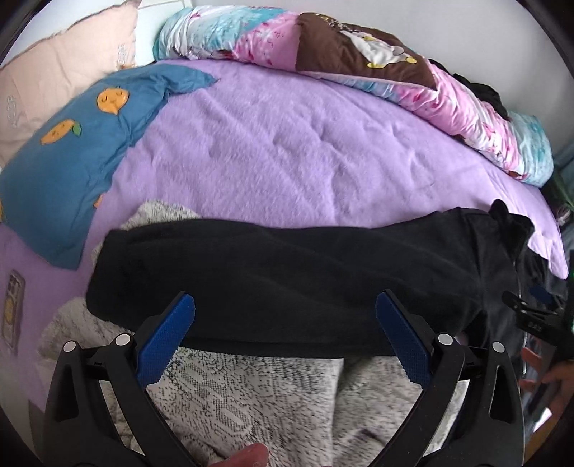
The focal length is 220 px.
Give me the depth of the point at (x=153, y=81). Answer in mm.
About 388 millimetres.
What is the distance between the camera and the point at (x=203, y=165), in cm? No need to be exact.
About 34 centimetres.
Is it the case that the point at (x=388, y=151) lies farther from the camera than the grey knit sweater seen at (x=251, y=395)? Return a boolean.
True
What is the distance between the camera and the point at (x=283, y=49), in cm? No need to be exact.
About 52 centimetres.
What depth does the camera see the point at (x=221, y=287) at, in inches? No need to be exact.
About 6 inches.
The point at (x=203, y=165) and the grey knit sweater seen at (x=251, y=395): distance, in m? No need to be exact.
About 0.34 metres.
